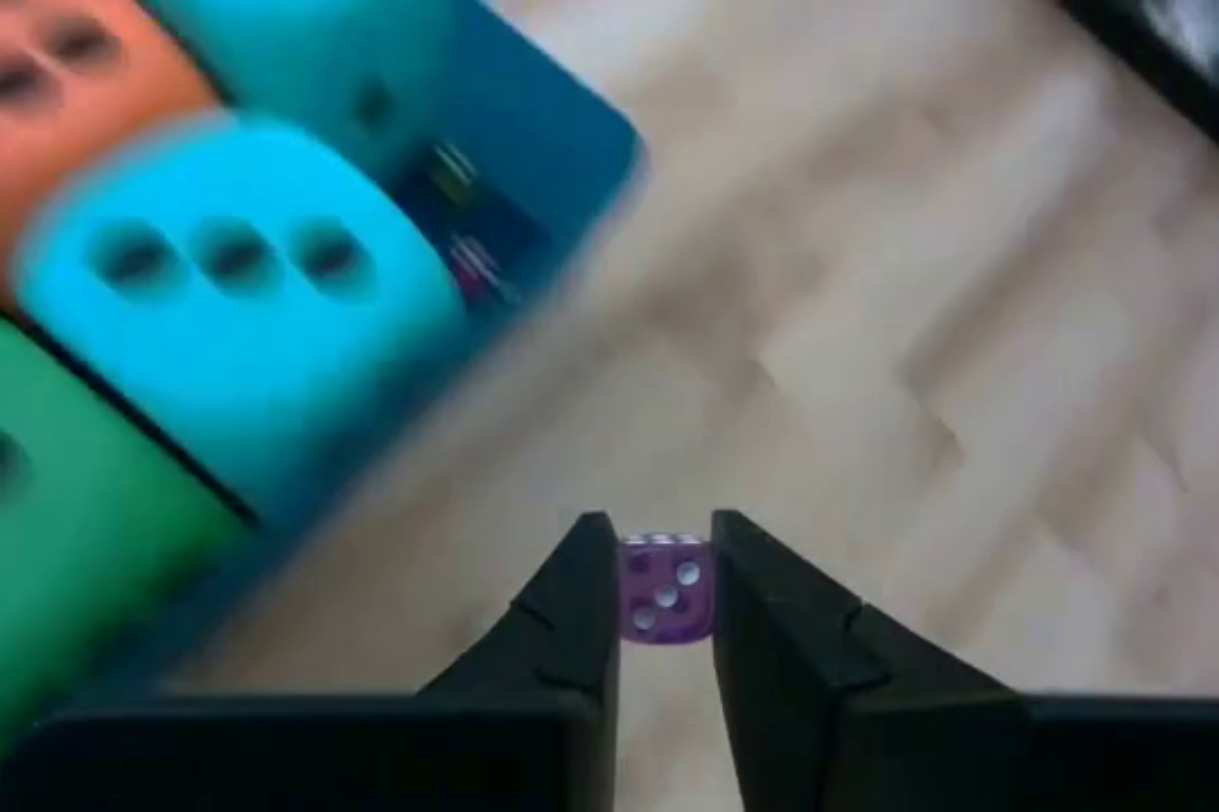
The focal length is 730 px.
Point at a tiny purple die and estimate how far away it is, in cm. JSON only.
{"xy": [667, 560], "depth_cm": 10.1}
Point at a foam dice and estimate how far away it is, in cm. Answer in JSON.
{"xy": [23, 82], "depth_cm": 17.7}
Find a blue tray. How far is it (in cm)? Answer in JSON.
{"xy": [551, 147], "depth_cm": 26.0}
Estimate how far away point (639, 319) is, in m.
0.29
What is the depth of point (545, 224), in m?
0.29
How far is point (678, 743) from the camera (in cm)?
23.9
